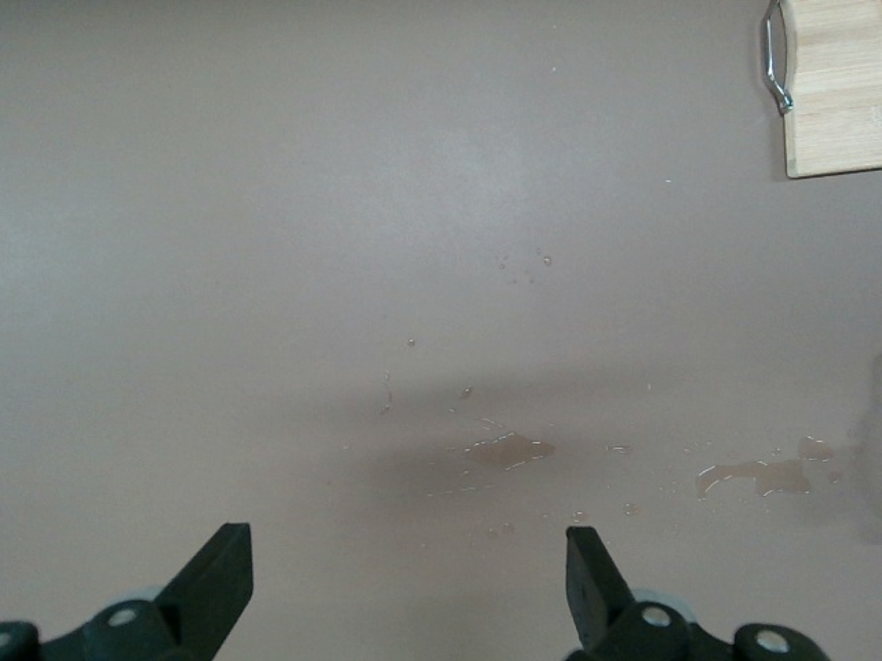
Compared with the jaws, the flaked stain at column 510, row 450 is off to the right.
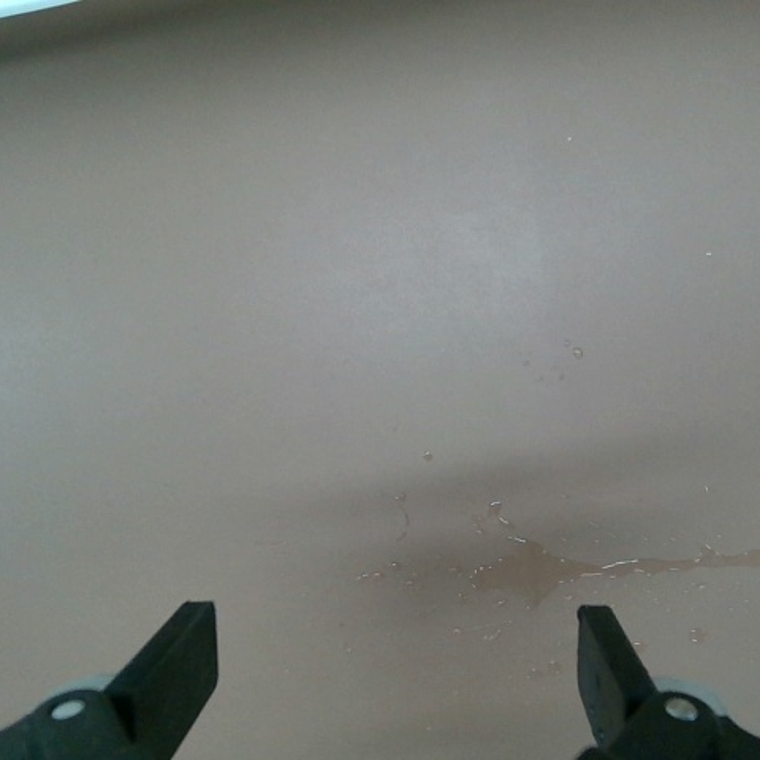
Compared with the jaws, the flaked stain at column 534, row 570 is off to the right.
